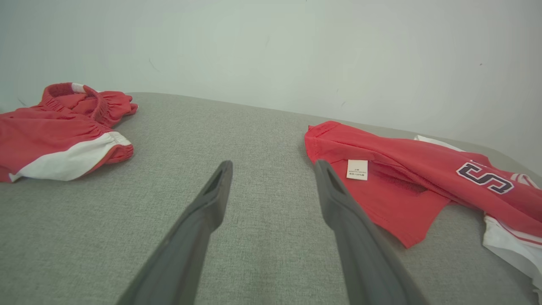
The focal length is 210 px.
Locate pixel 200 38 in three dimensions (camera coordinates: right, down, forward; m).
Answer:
(-0.193, -0.333, 0.542)

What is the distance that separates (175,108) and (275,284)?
1.141 feet

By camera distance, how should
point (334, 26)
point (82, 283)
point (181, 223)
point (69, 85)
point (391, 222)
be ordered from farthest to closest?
1. point (334, 26)
2. point (69, 85)
3. point (391, 222)
4. point (82, 283)
5. point (181, 223)

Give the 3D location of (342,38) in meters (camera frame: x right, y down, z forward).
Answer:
(0.196, -0.337, 0.547)

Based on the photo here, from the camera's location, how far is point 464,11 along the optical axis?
0.509 meters

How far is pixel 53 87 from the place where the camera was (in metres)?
0.270

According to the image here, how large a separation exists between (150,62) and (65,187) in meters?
0.499

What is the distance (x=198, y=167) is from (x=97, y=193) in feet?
0.342

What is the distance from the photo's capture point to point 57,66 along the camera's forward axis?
565 millimetres

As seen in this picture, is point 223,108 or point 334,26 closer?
point 223,108

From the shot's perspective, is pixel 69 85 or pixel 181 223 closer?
pixel 181 223

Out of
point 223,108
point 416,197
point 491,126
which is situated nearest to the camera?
point 416,197

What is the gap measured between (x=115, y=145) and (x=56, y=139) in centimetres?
5.5

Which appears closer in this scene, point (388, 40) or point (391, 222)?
point (391, 222)

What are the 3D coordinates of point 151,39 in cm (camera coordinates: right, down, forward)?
(-32.7, -33.4, 53.9)

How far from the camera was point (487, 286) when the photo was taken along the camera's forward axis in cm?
19.2

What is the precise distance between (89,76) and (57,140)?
559mm

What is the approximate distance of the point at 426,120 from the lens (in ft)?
2.203

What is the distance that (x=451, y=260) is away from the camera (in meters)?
0.208

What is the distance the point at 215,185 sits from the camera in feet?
0.299

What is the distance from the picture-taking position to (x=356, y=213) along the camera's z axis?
73 millimetres

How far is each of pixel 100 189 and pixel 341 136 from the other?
304 mm

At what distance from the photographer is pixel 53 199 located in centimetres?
18.9
